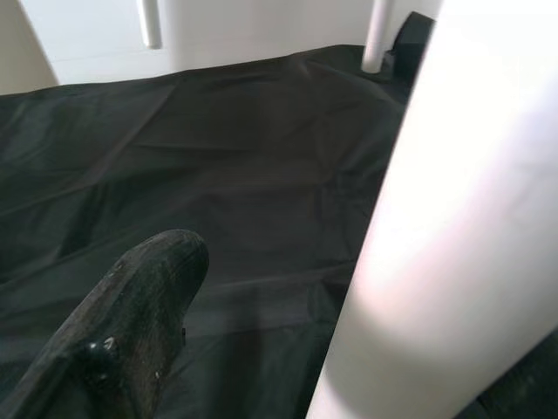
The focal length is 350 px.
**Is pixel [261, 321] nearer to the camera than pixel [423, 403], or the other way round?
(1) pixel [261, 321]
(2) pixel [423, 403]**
(2)

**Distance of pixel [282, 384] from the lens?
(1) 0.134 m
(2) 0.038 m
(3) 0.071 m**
(1)

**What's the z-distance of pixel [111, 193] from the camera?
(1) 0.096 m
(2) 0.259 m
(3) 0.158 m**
(2)

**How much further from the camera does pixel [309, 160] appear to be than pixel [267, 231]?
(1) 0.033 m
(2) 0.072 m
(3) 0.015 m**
(2)

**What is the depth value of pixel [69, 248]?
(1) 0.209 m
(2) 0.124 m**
(1)

